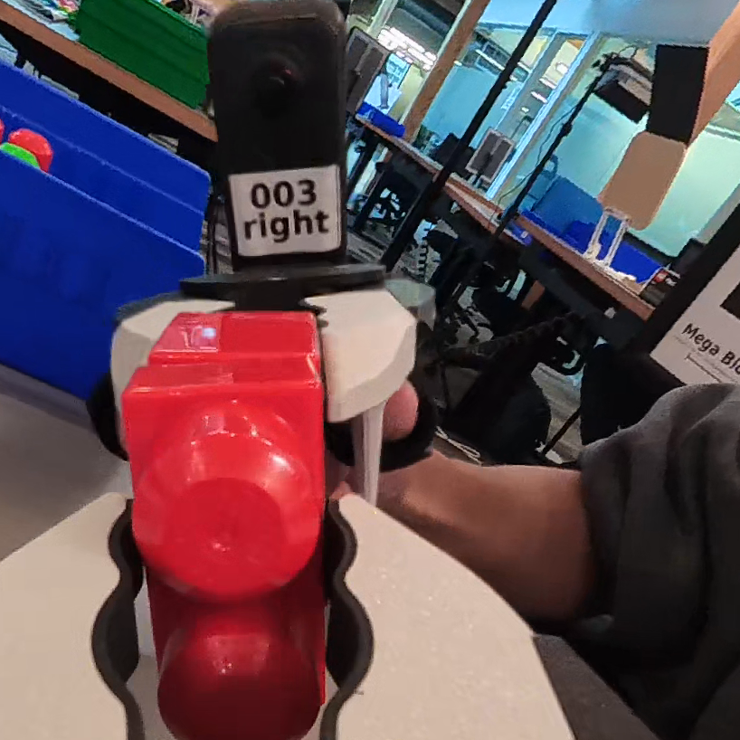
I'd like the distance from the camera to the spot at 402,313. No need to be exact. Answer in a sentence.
It's 20cm away.
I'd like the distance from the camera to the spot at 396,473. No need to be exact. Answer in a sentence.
It's 44cm away.
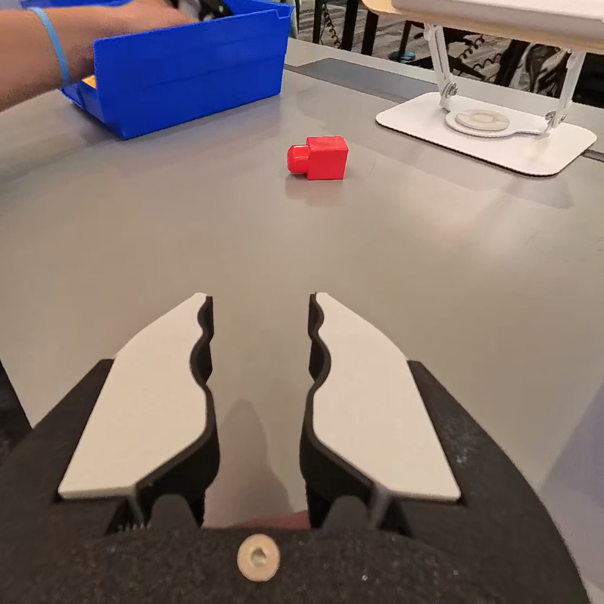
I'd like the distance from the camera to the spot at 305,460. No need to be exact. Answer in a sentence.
It's 7cm away.
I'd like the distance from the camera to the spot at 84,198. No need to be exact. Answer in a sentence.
It's 32cm away.
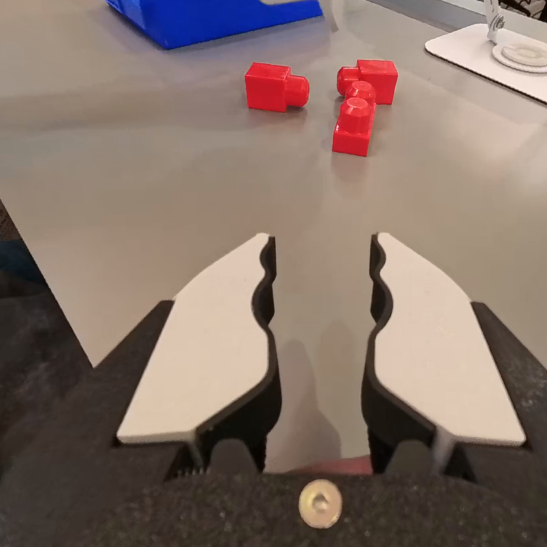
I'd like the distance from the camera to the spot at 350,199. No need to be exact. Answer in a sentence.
It's 27cm away.
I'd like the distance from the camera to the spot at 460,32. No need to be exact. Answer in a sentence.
It's 46cm away.
